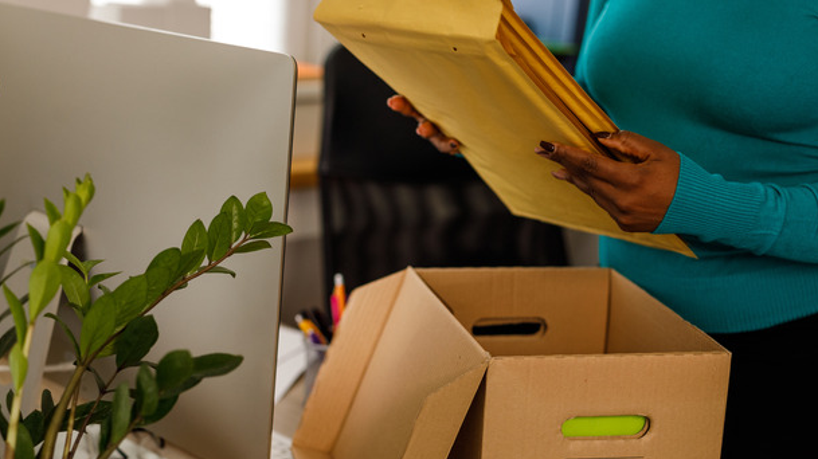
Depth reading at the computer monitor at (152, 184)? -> roughly 1.49 meters
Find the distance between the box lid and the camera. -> roughly 1.50 meters
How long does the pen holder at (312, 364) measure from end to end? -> roughly 0.08 meters
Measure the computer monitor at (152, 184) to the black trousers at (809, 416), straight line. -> roughly 0.81 meters
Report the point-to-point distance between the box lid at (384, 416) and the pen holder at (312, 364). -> roughly 0.35 meters
